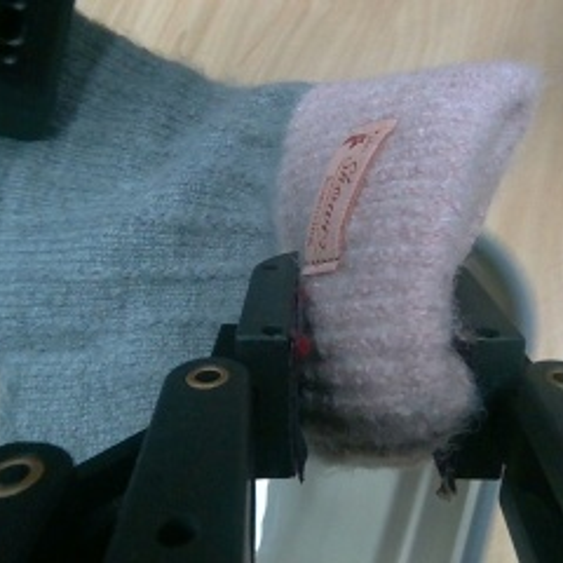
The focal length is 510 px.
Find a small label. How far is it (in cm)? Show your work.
Position in the image: (353, 158)
Opposite edges: (309, 273), (370, 123)
Apparent size = √((370 - 309)² + (273 - 123)²) = 162 px
Physical size ≈ 3.3 cm
Distance from the camera = focal length × physical size / apparent size = 510 × 3.3 / 162 = 10.4 cm
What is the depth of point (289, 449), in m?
0.077
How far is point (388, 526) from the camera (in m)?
0.212
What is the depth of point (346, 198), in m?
0.096
